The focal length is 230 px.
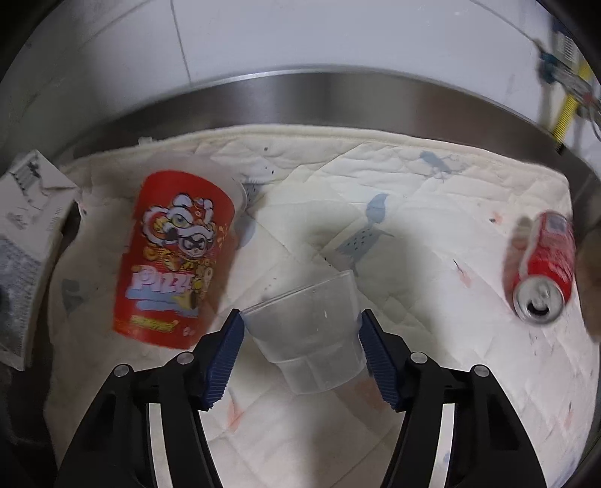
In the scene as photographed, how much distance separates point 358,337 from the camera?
0.111 metres

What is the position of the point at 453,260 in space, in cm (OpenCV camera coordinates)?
(12.2, 0.4, 15.3)

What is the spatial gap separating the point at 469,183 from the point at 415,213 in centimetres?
9.4

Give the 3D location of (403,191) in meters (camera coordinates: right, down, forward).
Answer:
(0.097, -0.059, 0.193)

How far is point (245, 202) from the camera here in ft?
0.617

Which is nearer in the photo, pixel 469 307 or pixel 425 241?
pixel 469 307

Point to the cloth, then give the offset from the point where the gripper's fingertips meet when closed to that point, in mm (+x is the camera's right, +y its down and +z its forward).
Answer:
(431,210), offset (117, -77, 51)

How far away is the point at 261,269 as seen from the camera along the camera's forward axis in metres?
0.163

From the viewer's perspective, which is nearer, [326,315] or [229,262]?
[326,315]

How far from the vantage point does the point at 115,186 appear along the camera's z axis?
188 millimetres

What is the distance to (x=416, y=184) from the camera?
0.196m

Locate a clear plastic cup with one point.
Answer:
(308,330)

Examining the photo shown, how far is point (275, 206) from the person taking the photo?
7.56 inches

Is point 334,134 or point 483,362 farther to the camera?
point 334,134

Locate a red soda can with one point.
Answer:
[544,266]

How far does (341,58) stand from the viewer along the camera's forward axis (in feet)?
0.429

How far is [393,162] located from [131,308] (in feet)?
0.768

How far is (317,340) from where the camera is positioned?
108 mm

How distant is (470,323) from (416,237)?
0.265 feet

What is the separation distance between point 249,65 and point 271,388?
0.236 m

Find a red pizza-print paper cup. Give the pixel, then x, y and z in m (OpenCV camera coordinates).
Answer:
[176, 255], at (-0.067, 0.000, 0.113)
